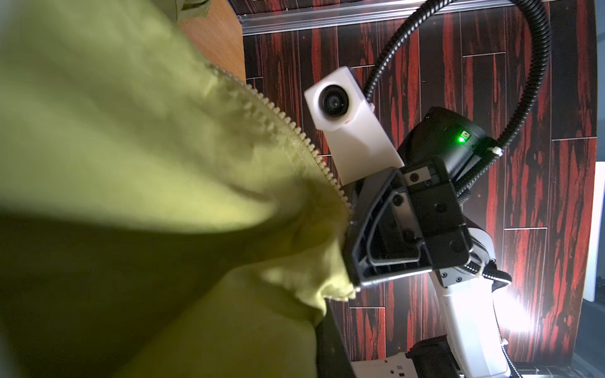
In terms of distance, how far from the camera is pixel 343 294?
0.091 metres

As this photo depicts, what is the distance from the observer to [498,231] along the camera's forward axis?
0.608 metres

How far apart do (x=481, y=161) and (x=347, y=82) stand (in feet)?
0.454

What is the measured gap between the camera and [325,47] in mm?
602

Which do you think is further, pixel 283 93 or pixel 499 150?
pixel 283 93

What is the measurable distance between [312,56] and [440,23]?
0.354m

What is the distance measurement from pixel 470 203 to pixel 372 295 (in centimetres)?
38.3

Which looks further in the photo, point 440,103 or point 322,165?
point 440,103

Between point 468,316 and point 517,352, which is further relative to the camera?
point 517,352

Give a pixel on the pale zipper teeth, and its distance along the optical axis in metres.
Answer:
[287,124], 0.079 metres

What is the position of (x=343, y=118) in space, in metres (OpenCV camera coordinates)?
(0.023, -0.049, 0.151)

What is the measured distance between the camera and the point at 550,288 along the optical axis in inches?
24.35

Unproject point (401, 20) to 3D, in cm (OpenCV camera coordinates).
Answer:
(24.5, -44.2, 58.3)

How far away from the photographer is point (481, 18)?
0.566 m

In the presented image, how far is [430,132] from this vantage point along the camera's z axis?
20.8cm

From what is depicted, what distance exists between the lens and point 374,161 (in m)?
0.158

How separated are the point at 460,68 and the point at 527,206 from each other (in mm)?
406

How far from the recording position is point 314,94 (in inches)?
5.81
